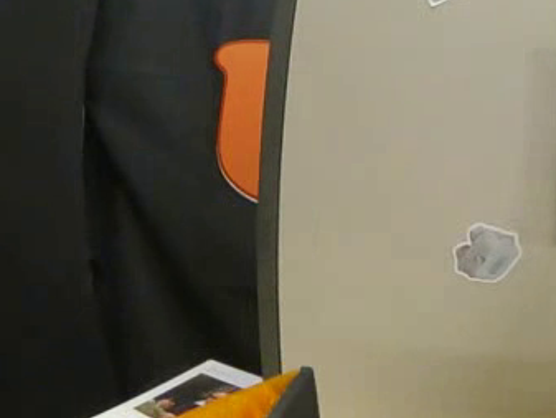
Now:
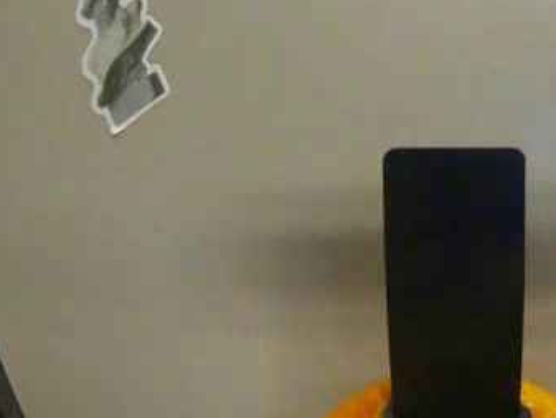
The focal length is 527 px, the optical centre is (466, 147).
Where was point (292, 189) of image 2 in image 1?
[516, 50]
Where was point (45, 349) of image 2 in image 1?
[345, 134]
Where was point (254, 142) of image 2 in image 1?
[499, 27]
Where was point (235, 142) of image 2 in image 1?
[489, 27]
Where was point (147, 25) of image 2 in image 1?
out of view
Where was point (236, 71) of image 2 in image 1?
out of view
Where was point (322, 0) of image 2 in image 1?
out of view
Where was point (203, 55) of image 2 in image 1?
out of view
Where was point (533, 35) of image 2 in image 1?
out of view
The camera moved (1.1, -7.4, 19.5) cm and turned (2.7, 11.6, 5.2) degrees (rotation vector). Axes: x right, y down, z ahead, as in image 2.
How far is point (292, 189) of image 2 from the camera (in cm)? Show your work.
Match in image 1: (516, 50)
Lens distortion: too large to triangulate
Depth by eye ≈ 16.3 cm
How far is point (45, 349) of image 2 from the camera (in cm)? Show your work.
Match in image 1: (345, 134)
Lens distortion: too large to triangulate
Depth by eye ≈ 14.5 cm
